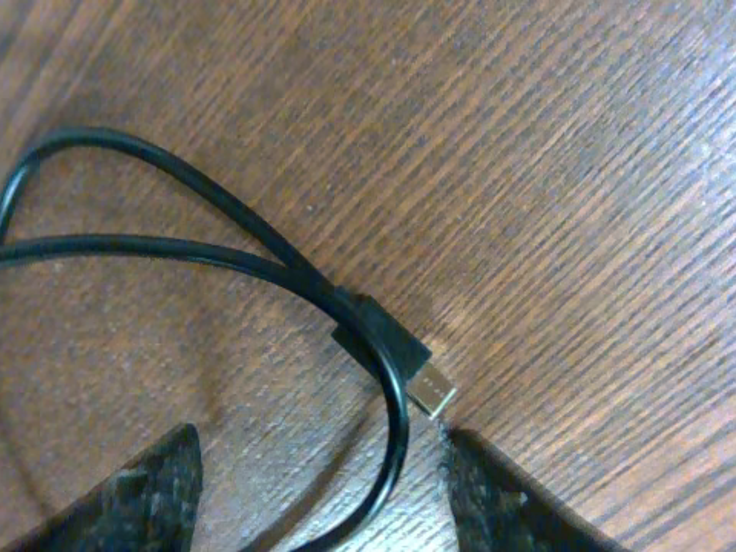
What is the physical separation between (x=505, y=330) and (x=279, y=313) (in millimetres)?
44

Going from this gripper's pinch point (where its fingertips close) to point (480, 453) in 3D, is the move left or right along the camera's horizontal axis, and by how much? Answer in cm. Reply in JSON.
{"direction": "right", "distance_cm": 2.5}

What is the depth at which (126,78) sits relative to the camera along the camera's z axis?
9.1 centimetres

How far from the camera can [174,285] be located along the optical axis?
0.10 meters

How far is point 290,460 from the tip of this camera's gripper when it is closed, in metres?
0.02

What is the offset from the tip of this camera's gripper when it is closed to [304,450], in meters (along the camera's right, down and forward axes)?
(-0.007, 0.003, 0.011)

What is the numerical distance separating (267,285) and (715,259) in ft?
0.26

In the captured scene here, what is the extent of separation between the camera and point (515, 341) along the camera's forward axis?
3.77 inches

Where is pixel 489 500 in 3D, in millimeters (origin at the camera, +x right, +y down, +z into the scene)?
(17, 32, 72)

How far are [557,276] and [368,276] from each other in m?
0.03

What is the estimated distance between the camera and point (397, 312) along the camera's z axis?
9.7 centimetres

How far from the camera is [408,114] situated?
3.48 inches

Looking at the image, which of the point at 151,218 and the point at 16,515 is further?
the point at 16,515

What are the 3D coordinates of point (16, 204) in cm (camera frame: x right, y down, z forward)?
(-7.4, -1.5, 9.9)

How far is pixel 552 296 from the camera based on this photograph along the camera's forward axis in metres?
0.09

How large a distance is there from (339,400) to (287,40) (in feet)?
0.23

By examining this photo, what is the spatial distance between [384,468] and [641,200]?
0.225 ft

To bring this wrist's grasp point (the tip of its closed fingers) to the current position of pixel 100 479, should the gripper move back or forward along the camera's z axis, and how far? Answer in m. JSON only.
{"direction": "forward", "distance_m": 0.018}

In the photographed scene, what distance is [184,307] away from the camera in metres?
0.10

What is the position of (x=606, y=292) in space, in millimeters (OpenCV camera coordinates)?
(43, 3, 92)

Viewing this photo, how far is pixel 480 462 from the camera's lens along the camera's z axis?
7.9 centimetres

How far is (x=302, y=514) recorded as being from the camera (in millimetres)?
109

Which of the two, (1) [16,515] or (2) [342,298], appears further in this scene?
(1) [16,515]
